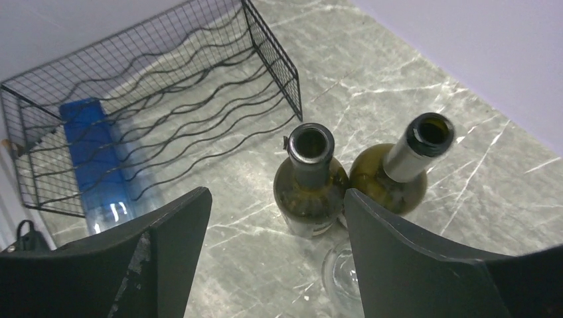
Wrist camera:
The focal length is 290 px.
How far forward along the gripper's axis does the dark green wine bottle @ (310, 178) sit relative to the gripper's fingertips? Answer in a sentence. It's 3.9cm.
is the dark green wine bottle @ (310, 178) left of the jaws No
